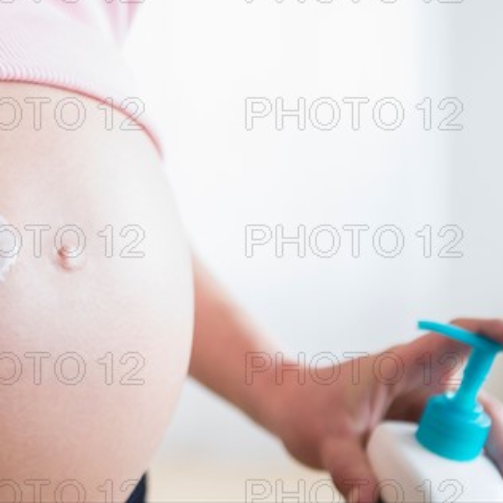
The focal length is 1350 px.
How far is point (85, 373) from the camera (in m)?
0.585
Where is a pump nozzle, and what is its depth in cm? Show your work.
Location: (459, 406)
Endpoints: (451, 459), (470, 331)
Size in pixels = sqrt((470 - 451)^2 + (459 - 331)^2) = 129 px
Real size: about 6.0 cm
Distance = focal length * real size / size in pixels = 1350 * 6.0 / 129 = 62.8 cm
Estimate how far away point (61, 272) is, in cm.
59.0
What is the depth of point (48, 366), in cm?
57.5
